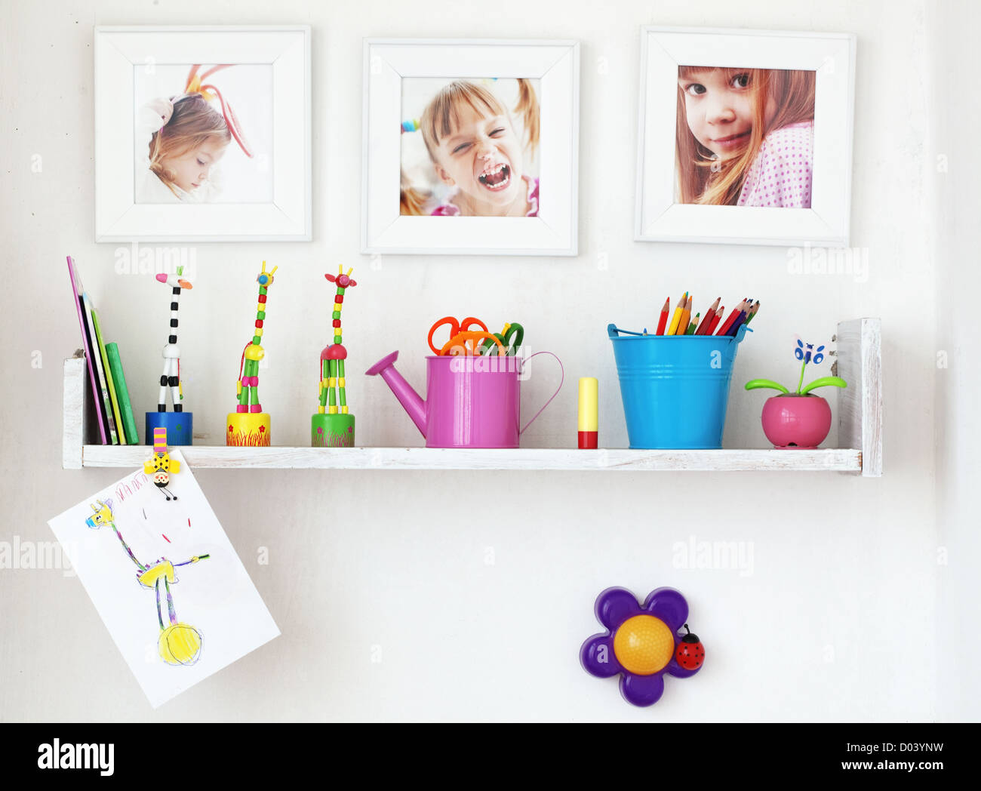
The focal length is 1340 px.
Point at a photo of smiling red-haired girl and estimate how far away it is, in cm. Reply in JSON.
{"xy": [745, 136], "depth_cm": 138.4}
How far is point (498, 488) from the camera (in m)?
1.38
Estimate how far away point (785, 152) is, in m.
1.38
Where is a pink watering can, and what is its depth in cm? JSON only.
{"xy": [466, 398], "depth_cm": 127.6}
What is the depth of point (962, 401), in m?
1.34
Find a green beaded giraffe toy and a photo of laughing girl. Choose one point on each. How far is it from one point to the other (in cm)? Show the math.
Green beaded giraffe toy: at (248, 383), depth ≈ 130.9 cm
Photo of laughing girl: at (473, 153), depth ≈ 137.5 cm
Offset in the image plane ≈ 32.2 cm
Depth offset = 137.5 − 130.9 = 6.6 cm
Straight-line distance = √(offset in the image plane² + depth offset²) = √(32.2² + 6.6²) = 32.9 cm
